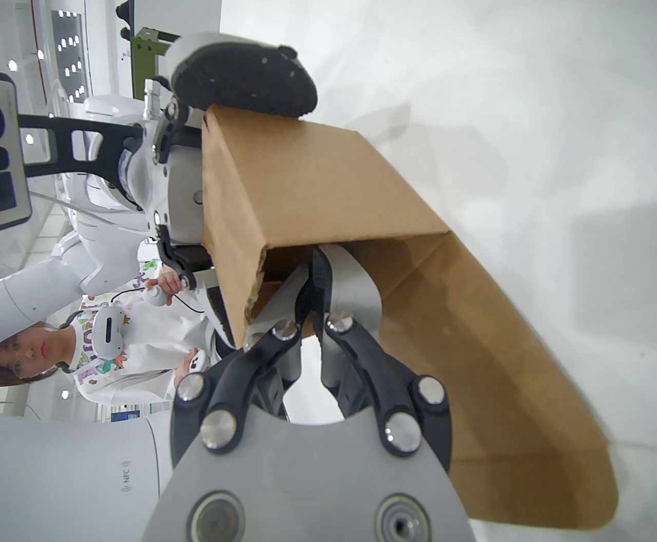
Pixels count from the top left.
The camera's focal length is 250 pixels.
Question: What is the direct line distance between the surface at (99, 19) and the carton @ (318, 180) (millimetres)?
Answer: ~5924mm

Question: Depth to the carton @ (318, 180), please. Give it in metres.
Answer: ~0.09m

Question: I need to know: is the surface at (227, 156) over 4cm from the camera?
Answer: yes

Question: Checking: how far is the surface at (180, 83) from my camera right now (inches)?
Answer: ~3in

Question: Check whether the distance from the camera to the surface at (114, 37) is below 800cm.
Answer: yes

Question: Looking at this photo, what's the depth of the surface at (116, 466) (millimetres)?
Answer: ~287mm

